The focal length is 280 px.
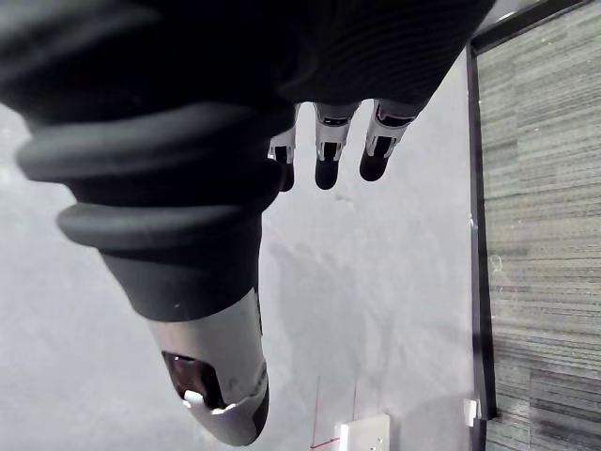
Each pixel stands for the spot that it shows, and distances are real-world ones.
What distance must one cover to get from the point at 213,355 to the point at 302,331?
214 millimetres

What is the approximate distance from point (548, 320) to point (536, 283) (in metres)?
0.069

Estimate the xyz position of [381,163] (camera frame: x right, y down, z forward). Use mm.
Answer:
(49, -41, 158)

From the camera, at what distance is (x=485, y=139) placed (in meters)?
0.668

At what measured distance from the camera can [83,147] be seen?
0.042 metres

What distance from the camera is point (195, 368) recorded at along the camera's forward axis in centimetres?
6.4

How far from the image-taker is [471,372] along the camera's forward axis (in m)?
0.521

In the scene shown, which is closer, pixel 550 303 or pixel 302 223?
pixel 302 223

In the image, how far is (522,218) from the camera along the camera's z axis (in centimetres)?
57.9

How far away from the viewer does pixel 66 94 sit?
38 mm

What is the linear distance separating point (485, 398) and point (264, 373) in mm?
631

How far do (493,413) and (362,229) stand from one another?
47.9 cm

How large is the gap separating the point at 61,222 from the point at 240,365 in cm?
4.9

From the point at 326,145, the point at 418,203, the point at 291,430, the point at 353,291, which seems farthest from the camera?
the point at 418,203

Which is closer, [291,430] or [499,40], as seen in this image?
[291,430]

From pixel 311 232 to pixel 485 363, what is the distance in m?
0.499

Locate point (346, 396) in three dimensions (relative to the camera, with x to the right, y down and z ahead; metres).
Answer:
(0.054, 0.167, 0.296)

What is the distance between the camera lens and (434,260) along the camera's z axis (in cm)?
46.3

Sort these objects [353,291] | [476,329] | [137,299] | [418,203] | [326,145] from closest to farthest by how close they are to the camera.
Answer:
[137,299], [326,145], [353,291], [418,203], [476,329]

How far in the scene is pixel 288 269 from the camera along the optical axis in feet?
0.861

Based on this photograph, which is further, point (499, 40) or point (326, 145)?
point (499, 40)

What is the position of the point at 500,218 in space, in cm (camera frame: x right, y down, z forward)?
(44.2, -3.9, 60.8)

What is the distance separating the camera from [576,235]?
0.510 metres
